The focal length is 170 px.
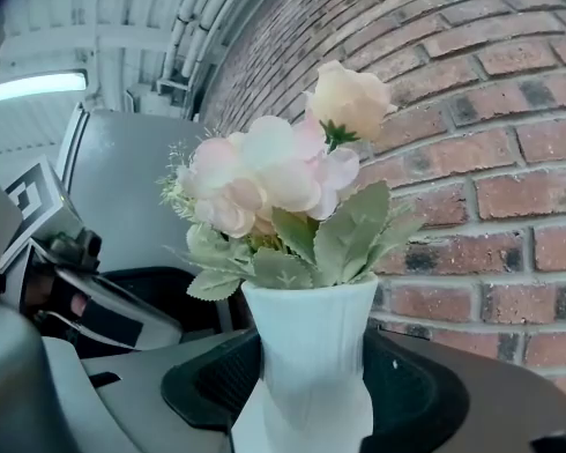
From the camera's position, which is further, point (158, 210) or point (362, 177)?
point (158, 210)

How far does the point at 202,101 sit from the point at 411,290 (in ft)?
7.077

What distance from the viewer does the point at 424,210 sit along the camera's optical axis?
0.173 m

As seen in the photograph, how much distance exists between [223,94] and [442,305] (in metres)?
1.289

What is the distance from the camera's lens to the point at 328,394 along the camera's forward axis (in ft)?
0.199

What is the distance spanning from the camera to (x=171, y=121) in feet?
1.815

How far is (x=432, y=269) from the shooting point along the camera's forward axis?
0.527 feet

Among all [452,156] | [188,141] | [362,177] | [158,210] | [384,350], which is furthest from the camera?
[188,141]

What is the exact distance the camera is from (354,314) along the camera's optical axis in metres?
0.069

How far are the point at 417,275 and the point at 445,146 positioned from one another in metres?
0.165

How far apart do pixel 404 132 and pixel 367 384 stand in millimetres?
274

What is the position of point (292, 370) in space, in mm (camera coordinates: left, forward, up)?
(-3, 67, -68)

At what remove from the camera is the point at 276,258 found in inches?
3.20

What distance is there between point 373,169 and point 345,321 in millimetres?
231

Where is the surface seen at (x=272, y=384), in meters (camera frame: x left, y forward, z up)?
(0.008, 0.071, -0.082)

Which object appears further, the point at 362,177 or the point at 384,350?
the point at 362,177

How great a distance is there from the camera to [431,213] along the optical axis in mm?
166

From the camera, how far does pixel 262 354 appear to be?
80 millimetres

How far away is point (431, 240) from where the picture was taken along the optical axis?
0.165 m

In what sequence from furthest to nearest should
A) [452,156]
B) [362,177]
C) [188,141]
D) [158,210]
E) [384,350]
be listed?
[188,141] > [158,210] > [362,177] > [452,156] > [384,350]

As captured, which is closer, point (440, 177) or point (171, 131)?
point (440, 177)

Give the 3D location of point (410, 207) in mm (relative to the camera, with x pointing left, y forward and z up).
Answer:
(-159, 186, 28)
